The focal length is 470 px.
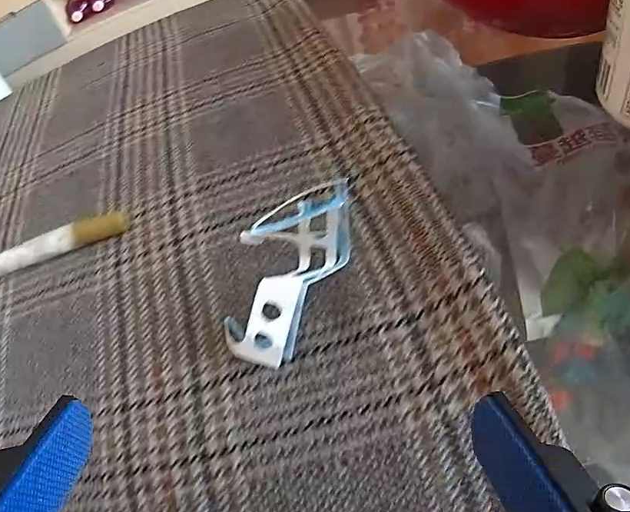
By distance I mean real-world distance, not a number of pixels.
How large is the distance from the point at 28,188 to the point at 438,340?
0.914 feet

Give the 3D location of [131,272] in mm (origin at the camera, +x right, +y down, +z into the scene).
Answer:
(-89, 8, 217)

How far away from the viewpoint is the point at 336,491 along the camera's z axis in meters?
0.145

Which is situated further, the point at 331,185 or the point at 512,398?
the point at 331,185

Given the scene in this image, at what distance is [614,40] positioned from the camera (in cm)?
18.5

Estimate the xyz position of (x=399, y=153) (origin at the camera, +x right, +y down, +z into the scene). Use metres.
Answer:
(0.041, -0.048, 0.218)

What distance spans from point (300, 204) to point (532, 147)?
223 millimetres

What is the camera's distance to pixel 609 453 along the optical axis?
200mm

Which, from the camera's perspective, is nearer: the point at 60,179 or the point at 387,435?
the point at 387,435

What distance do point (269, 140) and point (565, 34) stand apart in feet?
0.643

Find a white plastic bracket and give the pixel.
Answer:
(294, 274)

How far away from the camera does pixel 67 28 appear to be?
1221mm

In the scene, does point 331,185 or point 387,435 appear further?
point 331,185

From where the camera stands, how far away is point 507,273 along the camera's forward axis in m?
0.279

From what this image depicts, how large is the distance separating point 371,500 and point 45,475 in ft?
0.342

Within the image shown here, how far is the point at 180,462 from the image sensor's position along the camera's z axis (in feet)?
0.524

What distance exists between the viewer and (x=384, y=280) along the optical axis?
0.617ft

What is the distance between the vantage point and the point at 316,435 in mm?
158
